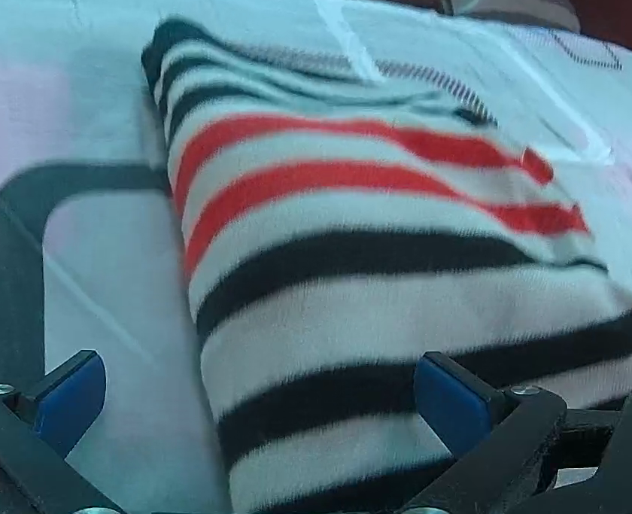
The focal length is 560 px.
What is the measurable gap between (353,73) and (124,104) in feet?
0.586

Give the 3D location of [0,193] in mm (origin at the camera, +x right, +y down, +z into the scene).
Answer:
(-133, -26, 211)

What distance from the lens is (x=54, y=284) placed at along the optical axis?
19.2cm

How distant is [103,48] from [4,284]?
190 mm

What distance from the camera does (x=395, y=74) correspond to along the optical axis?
41.5 centimetres

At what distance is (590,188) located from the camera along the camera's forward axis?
1.309ft

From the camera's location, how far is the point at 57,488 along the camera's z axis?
0.068 m

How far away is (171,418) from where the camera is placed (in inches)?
6.71

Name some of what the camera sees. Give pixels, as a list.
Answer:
- white knit sweater (375, 247)

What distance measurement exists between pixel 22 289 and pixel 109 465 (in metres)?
0.076

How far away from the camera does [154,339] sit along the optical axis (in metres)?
0.190

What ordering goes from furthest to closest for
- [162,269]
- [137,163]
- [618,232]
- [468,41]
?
[468,41] → [618,232] → [137,163] → [162,269]

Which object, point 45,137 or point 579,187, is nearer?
point 45,137

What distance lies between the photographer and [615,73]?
25.00 inches

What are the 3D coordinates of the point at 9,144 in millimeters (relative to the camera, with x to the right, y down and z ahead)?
(-142, -52, 232)

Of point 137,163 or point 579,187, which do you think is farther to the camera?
point 579,187

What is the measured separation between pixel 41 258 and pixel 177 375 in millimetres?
71

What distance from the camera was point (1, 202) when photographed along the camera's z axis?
0.208 meters
